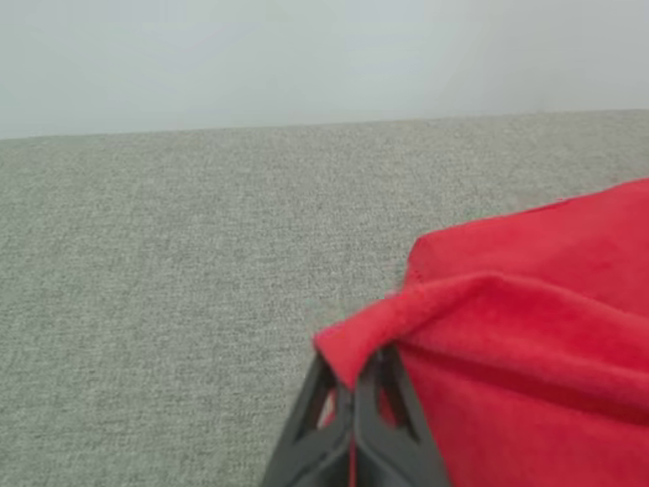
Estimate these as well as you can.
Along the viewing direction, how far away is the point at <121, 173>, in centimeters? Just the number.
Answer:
27
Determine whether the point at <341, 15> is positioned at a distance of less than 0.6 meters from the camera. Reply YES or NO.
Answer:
YES
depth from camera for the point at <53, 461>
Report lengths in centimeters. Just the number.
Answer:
15
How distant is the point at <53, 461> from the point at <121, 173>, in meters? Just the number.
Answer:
0.15
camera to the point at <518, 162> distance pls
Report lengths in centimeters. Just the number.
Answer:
28
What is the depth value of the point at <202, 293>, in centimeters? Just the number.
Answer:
20
